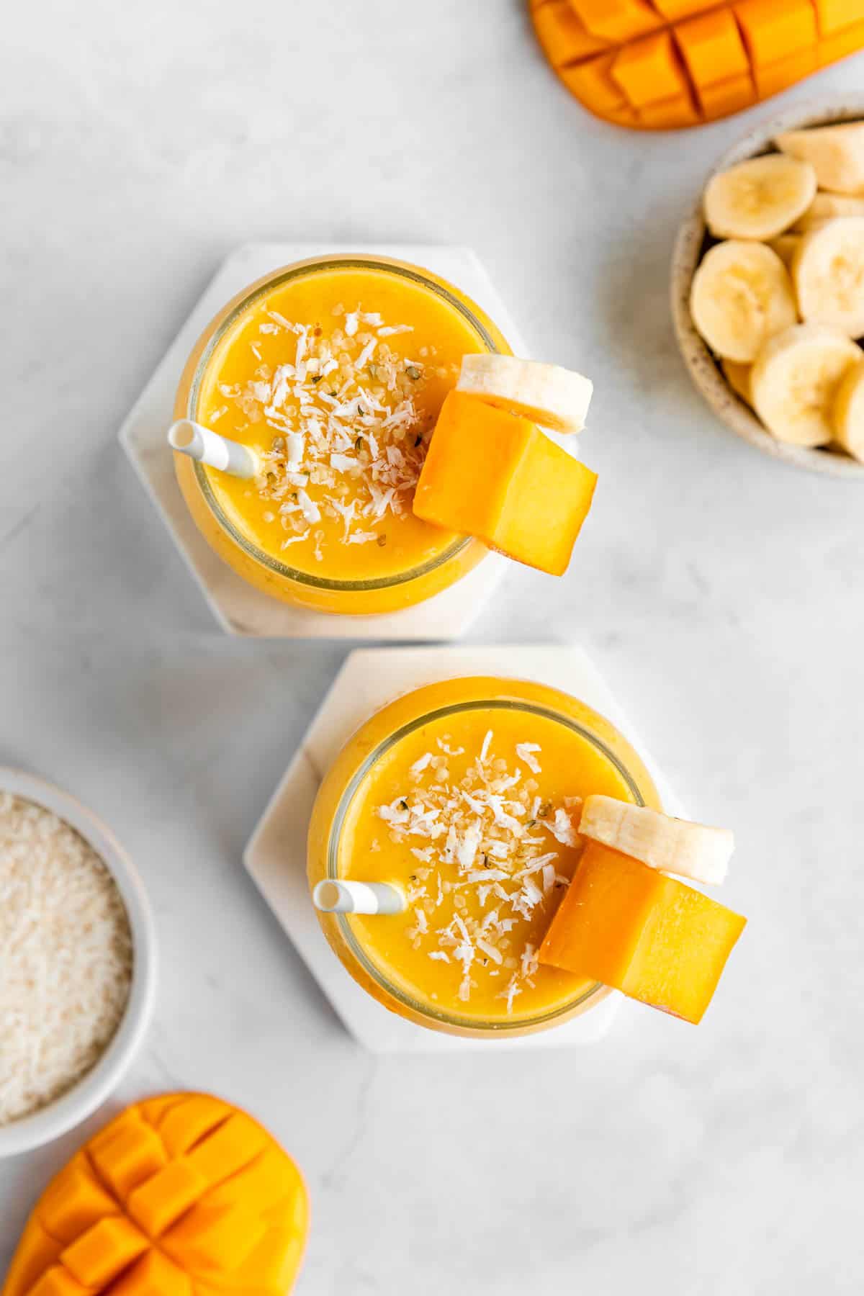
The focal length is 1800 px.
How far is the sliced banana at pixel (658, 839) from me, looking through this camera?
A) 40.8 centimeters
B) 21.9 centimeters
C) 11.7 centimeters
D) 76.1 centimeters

A

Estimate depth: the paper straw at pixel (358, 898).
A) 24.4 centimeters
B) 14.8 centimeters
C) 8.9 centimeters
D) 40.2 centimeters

D

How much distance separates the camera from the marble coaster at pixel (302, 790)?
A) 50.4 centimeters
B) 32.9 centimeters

A

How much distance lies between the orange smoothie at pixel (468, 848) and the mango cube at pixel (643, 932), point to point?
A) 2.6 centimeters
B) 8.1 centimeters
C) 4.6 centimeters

C

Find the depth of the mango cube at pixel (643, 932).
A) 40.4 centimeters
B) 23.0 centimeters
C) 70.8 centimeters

A

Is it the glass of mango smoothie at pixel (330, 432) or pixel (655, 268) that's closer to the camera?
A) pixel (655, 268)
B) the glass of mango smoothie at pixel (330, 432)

B

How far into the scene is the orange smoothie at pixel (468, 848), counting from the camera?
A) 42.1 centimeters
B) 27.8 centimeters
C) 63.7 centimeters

A

